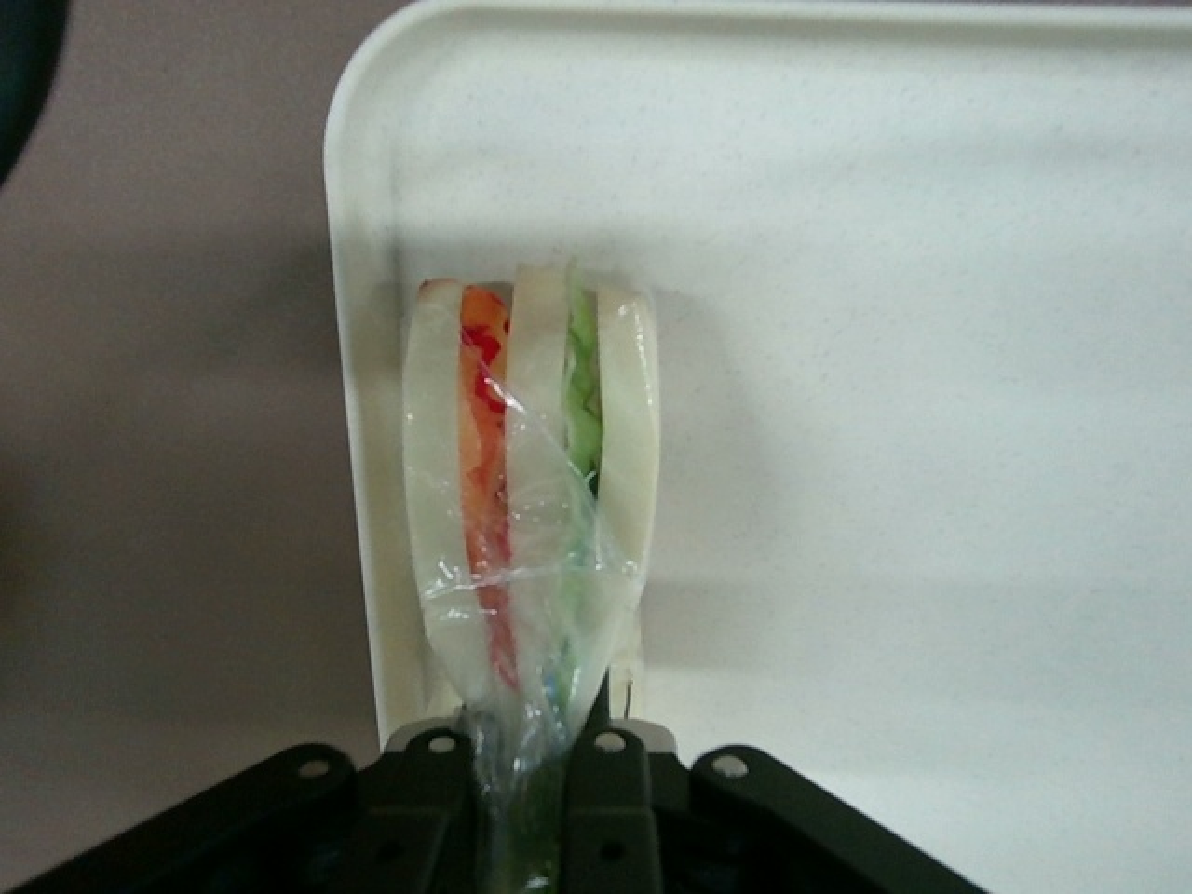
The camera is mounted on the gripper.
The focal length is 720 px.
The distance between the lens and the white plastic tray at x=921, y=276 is 16 cm.
